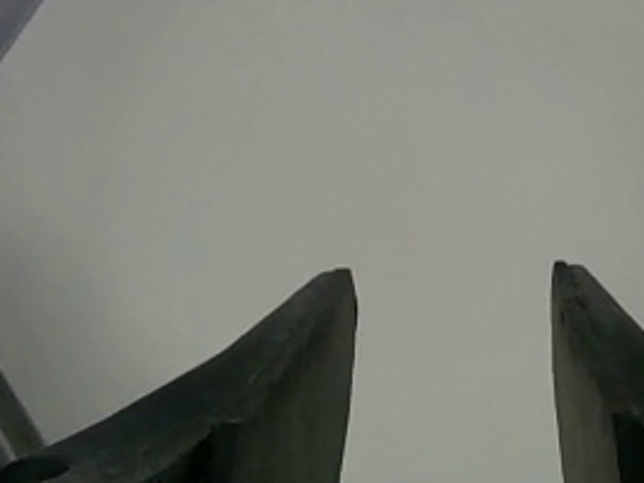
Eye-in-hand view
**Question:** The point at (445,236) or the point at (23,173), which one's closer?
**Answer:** The point at (445,236)

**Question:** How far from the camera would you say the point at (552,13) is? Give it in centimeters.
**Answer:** 34.7 centimetres

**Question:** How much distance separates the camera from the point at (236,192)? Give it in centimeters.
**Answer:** 43.1 centimetres

